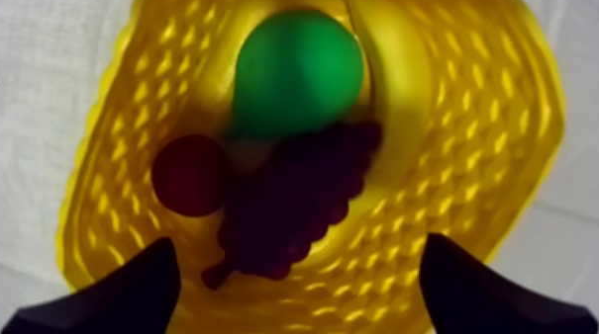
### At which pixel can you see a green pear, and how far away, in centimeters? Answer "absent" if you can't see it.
<293, 71>, 17.5 centimeters

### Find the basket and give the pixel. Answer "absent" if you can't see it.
<465, 126>

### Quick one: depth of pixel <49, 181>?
23.1 centimeters

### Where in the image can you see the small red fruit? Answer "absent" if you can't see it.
<189, 174>

